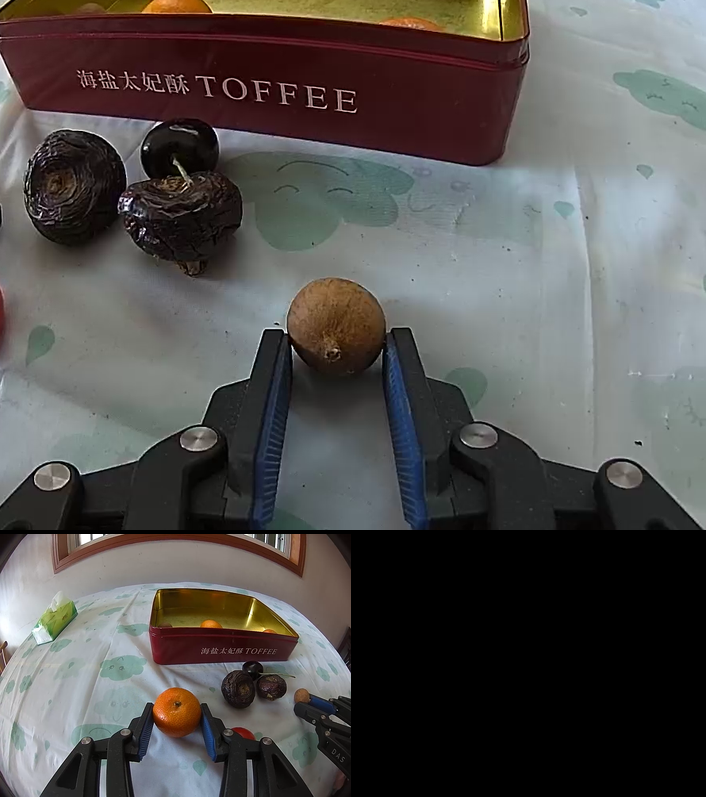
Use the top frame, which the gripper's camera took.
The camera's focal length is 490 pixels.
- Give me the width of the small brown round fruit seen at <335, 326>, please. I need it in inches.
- 1.0 in
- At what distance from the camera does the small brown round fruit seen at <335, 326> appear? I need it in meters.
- 0.113 m
